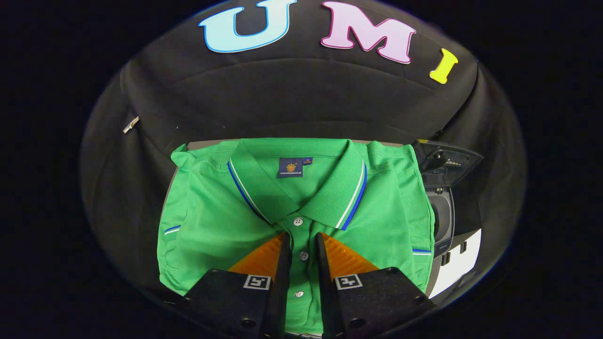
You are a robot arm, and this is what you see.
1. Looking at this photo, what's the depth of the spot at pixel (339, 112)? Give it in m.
0.64 metres
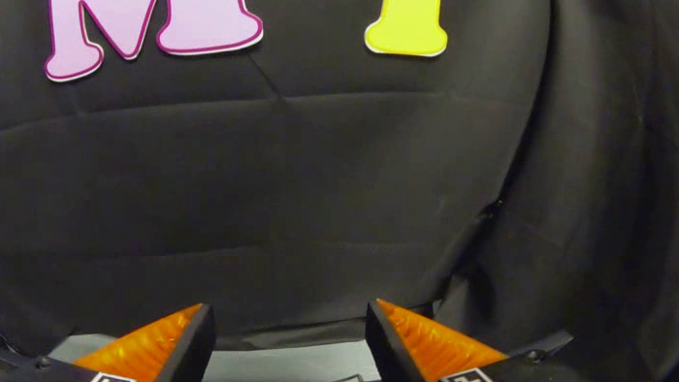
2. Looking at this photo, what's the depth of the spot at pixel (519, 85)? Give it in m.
0.59 metres
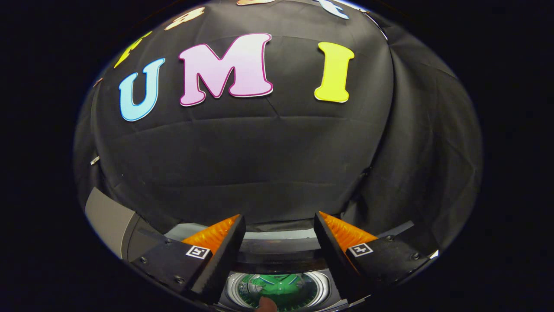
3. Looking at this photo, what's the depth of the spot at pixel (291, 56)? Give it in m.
0.39 metres
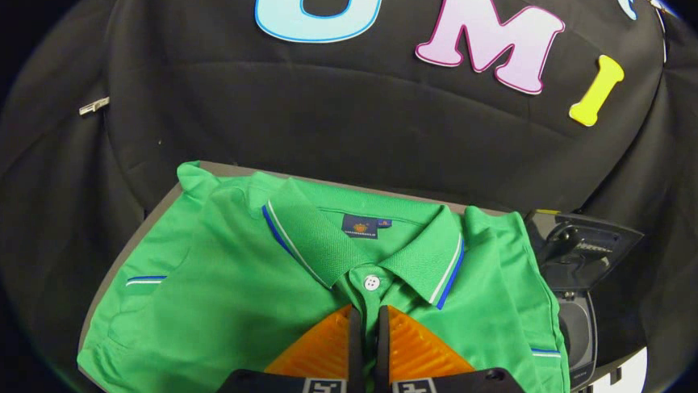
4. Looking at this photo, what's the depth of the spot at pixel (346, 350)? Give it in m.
0.09 metres
